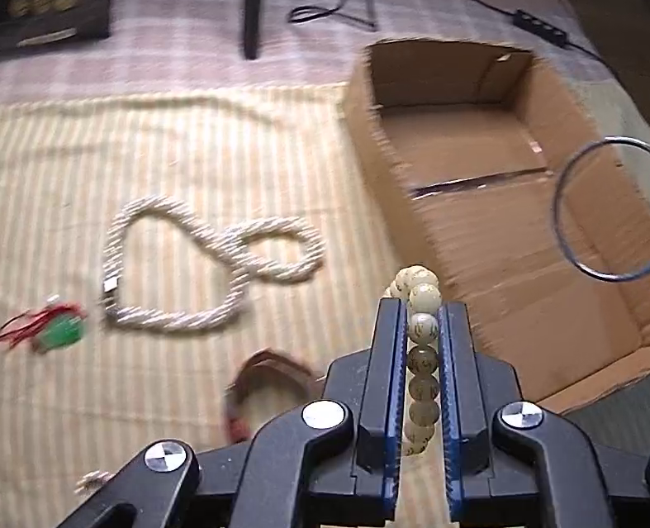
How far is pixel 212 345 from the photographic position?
0.890 ft

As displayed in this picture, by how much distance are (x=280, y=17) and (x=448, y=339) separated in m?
0.399

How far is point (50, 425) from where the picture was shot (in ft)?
0.759

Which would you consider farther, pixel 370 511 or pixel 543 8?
pixel 543 8

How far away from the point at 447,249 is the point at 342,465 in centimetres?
26.5

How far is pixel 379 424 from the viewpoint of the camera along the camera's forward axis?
3.18 inches

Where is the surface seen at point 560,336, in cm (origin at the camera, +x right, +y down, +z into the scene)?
(15.1, 5.1, 30.6)

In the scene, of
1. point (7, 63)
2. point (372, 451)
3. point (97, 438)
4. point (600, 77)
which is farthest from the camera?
point (600, 77)

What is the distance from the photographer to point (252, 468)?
0.071m

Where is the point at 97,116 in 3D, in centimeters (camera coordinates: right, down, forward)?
(-16.4, -9.5, 32.3)

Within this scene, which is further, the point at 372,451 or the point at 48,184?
the point at 48,184

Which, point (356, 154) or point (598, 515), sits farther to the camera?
point (356, 154)

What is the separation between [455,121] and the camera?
0.384 meters

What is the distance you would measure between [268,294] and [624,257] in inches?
9.97

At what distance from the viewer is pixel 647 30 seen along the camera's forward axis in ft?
4.465

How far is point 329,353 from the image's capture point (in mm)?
283

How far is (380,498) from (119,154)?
0.987 feet

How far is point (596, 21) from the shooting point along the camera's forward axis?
1288mm

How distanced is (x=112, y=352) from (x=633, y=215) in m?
0.349

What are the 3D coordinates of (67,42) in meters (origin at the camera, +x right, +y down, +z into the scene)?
(-0.221, -0.168, 0.353)

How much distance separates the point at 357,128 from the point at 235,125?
8.6 centimetres

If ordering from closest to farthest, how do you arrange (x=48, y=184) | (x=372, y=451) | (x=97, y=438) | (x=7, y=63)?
(x=372, y=451) < (x=97, y=438) < (x=48, y=184) < (x=7, y=63)

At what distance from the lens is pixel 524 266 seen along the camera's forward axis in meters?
0.331
